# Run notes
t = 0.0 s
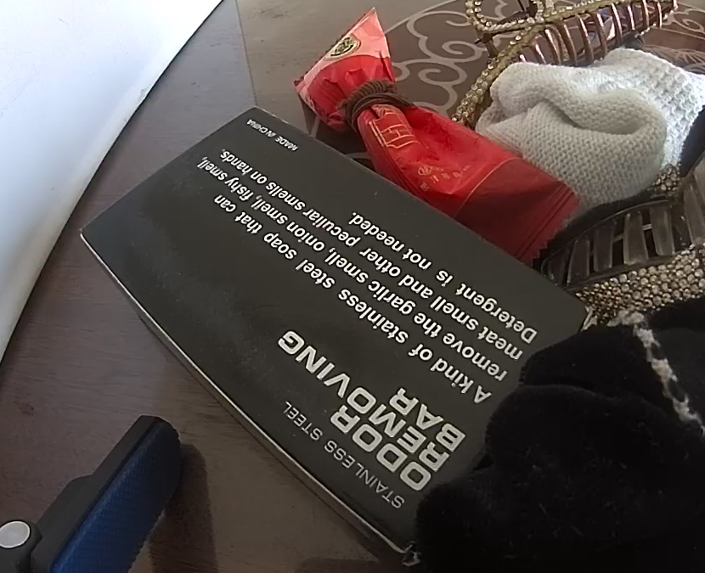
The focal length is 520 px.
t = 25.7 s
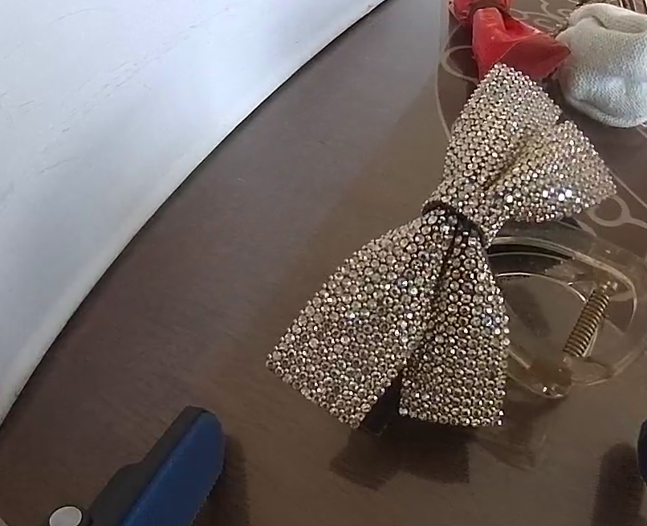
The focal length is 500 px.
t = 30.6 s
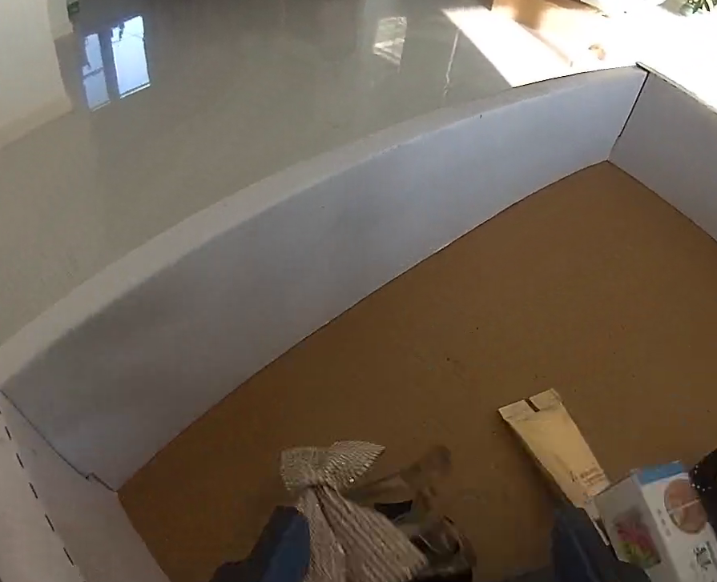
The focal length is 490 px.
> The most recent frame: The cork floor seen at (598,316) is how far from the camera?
From the lens, the cork floor seen at (598,316) is about 25.7 cm away.
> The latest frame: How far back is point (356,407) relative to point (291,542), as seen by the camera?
The distance from the camera to point (356,407) exceeds that to point (291,542) by 11.5 cm.
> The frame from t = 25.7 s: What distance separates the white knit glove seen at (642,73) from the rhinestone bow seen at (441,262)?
Going straight from the white knit glove seen at (642,73) to the rhinestone bow seen at (441,262) covers 13.2 cm.
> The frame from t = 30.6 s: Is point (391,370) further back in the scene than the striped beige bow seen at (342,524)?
yes
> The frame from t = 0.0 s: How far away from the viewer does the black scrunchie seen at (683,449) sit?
From where the picture was taken, the black scrunchie seen at (683,449) is about 5.6 cm away.
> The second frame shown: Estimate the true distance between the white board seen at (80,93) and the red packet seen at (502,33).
The distance from the white board seen at (80,93) to the red packet seen at (502,33) is 15.7 cm.
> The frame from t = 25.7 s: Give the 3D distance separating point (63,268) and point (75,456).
Measured in 3D, the distance from point (63,268) to point (75,456) is 5.6 cm.
